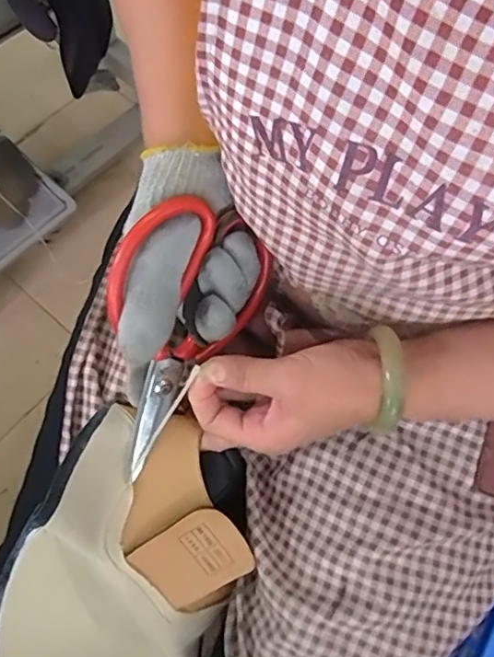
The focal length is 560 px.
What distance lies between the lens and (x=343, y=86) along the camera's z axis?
0.675ft

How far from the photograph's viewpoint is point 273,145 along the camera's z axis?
24.3 centimetres

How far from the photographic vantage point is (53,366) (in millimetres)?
1074

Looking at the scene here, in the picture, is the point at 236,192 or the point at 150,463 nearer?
the point at 236,192

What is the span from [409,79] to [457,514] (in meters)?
0.28

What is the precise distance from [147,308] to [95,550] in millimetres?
172

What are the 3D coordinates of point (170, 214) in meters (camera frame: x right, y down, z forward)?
(-0.042, -0.064, 0.306)

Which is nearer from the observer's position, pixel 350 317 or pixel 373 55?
pixel 373 55

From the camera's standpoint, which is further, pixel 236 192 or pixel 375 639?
pixel 375 639

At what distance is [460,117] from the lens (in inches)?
7.55

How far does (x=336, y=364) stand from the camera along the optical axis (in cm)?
31.9

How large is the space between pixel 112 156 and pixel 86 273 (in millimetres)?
264

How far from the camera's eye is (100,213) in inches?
46.10

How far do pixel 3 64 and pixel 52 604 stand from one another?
4.048 ft

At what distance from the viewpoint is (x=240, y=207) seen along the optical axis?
12.20 inches

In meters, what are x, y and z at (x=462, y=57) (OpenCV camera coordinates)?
(0.072, -0.091, 0.184)

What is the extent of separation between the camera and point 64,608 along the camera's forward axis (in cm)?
38.5

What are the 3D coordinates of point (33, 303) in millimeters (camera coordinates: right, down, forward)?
(-425, -51, 1099)

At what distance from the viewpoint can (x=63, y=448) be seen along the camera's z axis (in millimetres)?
392

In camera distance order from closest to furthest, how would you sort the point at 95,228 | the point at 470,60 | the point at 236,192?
the point at 470,60, the point at 236,192, the point at 95,228

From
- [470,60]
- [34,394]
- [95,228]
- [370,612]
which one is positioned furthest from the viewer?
[95,228]

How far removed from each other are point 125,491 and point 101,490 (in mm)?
16

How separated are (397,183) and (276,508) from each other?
0.27 metres
